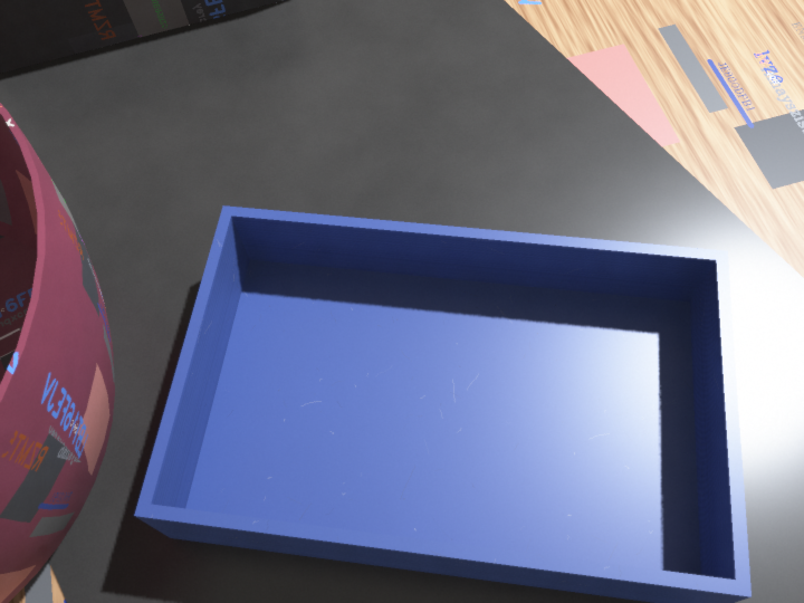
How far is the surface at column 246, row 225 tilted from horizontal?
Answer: 90°
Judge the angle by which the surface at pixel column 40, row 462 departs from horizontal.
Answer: 83°
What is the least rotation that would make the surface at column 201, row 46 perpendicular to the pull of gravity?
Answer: 0°
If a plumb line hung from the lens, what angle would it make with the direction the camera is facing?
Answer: 27°
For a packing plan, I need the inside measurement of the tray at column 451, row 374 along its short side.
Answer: 120 millimetres
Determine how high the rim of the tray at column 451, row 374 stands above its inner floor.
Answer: 36 millimetres
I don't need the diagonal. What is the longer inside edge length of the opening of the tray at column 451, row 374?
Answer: 197 millimetres
